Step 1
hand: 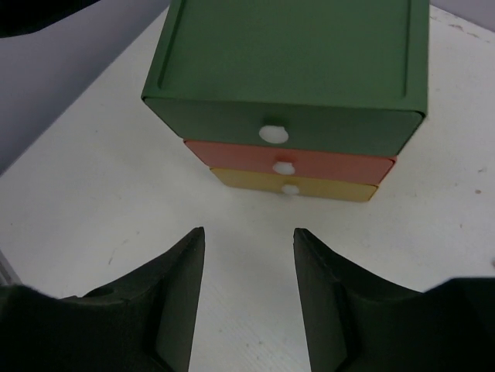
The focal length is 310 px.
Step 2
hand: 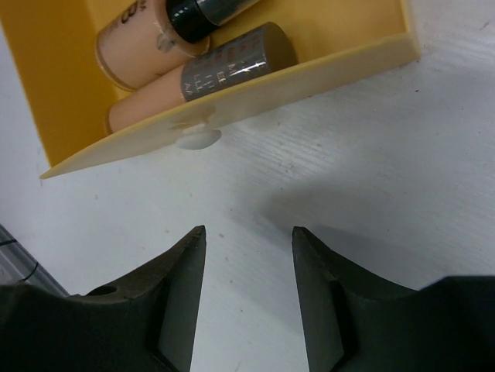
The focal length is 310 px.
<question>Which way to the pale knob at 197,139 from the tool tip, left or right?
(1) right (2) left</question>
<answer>2</answer>
